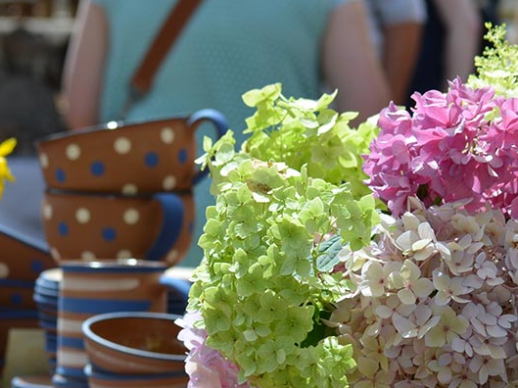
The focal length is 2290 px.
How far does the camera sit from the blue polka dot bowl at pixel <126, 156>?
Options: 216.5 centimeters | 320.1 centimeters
216.5 centimeters
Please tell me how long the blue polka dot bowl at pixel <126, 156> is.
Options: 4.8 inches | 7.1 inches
7.1 inches
